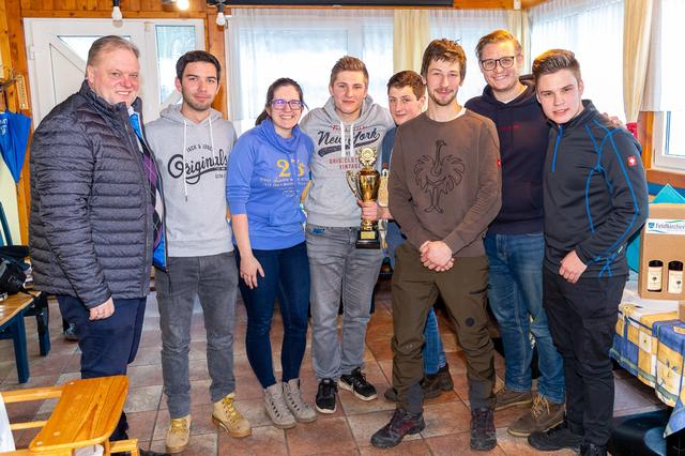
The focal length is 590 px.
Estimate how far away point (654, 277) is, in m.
2.400
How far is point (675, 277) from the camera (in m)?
2.377
